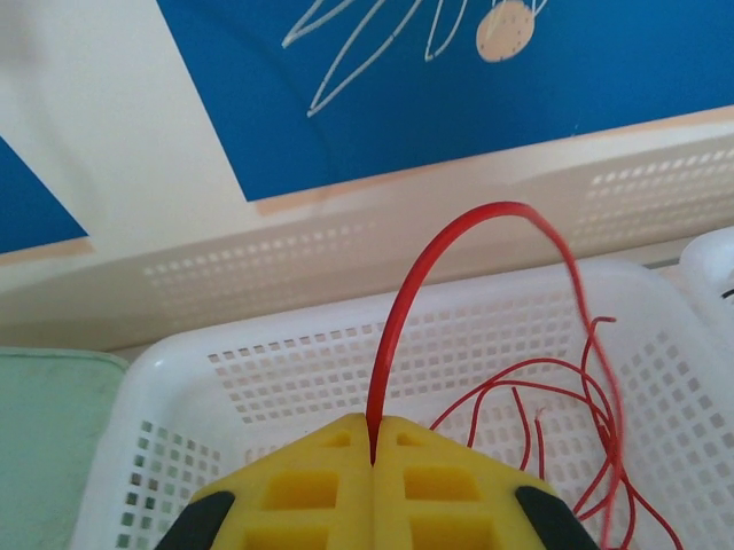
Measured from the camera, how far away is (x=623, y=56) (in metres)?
0.291

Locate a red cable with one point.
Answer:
[401,292]

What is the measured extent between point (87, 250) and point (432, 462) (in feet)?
1.189

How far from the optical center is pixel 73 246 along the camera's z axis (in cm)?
34.5

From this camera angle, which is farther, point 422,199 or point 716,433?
point 422,199

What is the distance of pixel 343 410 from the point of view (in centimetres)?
34.6

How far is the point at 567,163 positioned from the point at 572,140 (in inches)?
0.82

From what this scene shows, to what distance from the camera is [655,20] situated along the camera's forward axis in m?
0.276

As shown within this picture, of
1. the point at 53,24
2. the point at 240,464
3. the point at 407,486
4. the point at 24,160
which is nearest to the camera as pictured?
the point at 407,486

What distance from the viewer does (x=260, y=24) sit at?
9.67 inches

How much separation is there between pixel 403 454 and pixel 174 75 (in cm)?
26.3

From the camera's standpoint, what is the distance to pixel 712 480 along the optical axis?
23.8cm

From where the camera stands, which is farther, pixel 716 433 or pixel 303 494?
pixel 716 433

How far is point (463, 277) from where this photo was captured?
1.452 ft

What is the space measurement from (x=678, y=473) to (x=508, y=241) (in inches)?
8.57

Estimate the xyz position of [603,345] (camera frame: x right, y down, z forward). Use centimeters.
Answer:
(16.1, 4.9, 30.6)

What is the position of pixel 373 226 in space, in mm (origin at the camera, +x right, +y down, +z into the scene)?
(5, -40, 375)

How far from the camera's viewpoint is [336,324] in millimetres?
296
